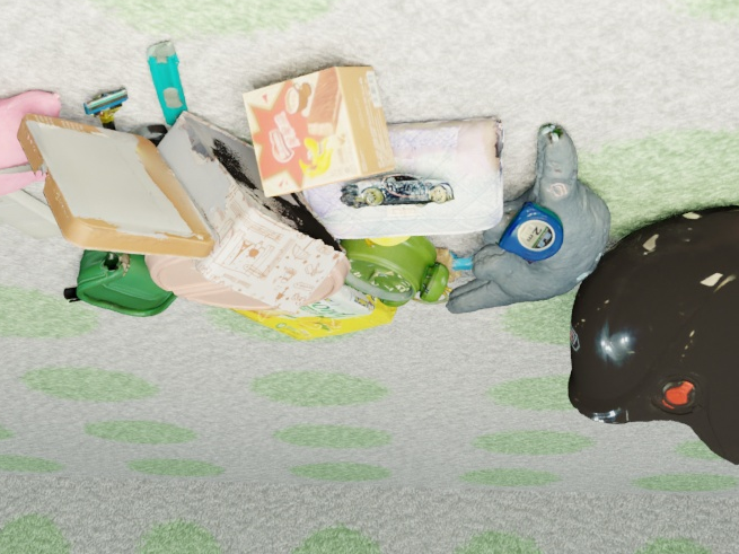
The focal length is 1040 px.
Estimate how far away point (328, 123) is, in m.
0.852
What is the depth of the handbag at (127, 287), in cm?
132.1
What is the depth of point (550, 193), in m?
1.056
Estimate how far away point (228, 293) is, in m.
1.140
